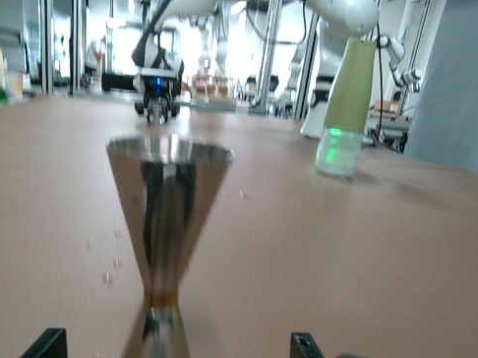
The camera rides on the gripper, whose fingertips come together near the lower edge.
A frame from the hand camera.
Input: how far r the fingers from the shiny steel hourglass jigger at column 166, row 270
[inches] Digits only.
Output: 1.7
